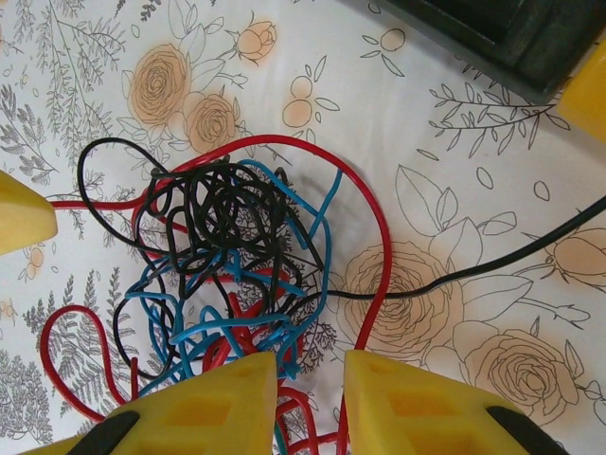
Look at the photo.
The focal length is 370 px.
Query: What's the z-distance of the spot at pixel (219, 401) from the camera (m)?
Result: 0.071
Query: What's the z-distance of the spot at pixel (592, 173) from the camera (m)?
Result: 0.100
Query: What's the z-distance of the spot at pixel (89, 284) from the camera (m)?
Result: 0.194
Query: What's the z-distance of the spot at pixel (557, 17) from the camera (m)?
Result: 0.070
